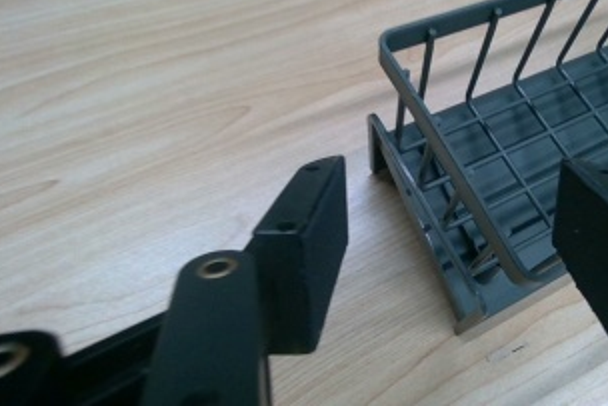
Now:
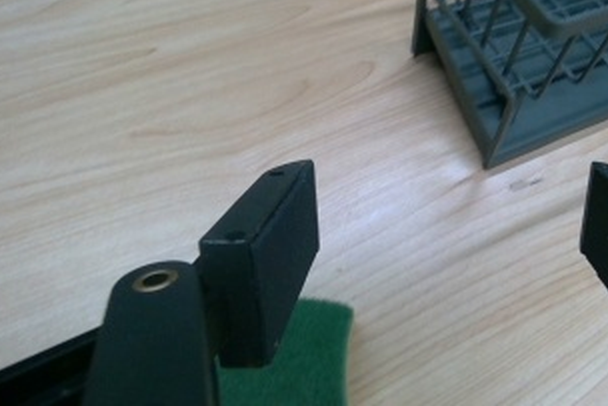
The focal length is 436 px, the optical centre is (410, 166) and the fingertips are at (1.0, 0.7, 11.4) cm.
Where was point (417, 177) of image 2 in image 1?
[373, 350]
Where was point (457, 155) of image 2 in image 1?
[423, 315]
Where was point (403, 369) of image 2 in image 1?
out of view
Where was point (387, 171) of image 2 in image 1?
[337, 344]
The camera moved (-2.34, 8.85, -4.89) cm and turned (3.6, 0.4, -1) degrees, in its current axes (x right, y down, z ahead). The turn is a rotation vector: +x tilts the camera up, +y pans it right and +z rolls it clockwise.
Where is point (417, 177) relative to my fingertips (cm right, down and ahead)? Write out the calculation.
Same point in image 1: (373, 350)
Lens distortion: small
Corrected for the turn = (373, 350) rotated by (-3.6, -0.4, 1) degrees = (365, 383)
Disparity in y = 383 - 177 = 206 px
Pixels from centre = 383 - 166 = 217 px
Depth = (focal length * move down - pixels from centre * move ahead) / disparity = (436 * 8.85 - 217 * (-4.89)) / 206 = (3858.6 - (-1061.13)) / 206 = 4919.73 / 206 = 23.9 cm
Right of the camera = (x - centre x) * depth / focal length = (417 - 410) * 23.9 / 436 = 0.4 cm
Down from the camera = (y - centre y) * depth / focal length = (177 - 166) * 23.9 / 436 = 0.6 cm
Offset = (right, down, depth) - fingertips = (0.4, 0.6, 23.9) - (1.0, 0.7, 11.4) = (-0.6, -0.1, 12.5) cm
Between the fingers? no
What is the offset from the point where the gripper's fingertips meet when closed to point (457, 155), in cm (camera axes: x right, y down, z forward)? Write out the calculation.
Same point in image 1: (423, 315)
Lens distortion: small
Corrected for the turn = (423, 315) rotated by (-3.6, -0.4, 1) degrees = (417, 346)
Disparity in y = 346 - 155 = 191 px
Pixels from centre = 346 - 166 = 180 px
Depth = (focal length * move down - pixels from centre * move ahead) / disparity = (436 * 8.85 - 180 * (-4.89)) / 191 = (3858.6 - (-880.2)) / 191 = 4738.8 / 191 = 24.8 cm
Right of the camera = (x - centre x) * depth / focal length = (457 - 410) * 24.8 / 436 = 2.7 cm
Down from the camera = (y - centre y) * depth / focal length = (155 - 166) * 24.8 / 436 = -0.6 cm
Offset = (right, down, depth) - fingertips = (2.7, -0.6, 24.8) - (1.0, 0.7, 11.4) = (1.7, -1.3, 13.4) cm
Between the fingers? no
